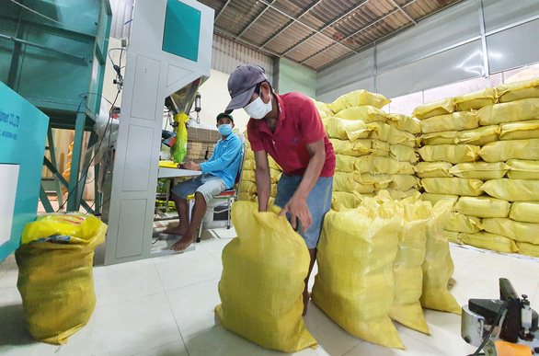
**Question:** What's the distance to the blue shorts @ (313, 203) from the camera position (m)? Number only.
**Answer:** 1.35

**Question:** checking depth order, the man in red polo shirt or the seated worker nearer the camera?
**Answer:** man in red polo shirt

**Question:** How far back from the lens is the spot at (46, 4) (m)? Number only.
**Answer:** 2.19

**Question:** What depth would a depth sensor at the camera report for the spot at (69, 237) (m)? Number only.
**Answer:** 1.10

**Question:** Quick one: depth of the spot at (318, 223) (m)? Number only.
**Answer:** 1.35

